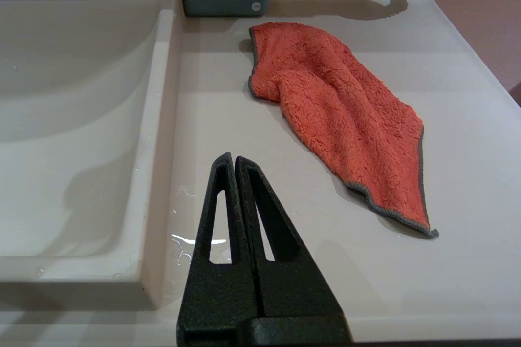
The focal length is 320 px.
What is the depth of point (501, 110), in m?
0.32
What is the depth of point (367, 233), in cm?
24.8
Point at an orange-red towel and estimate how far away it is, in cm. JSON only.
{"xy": [339, 118], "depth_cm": 30.1}
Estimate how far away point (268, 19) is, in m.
0.41
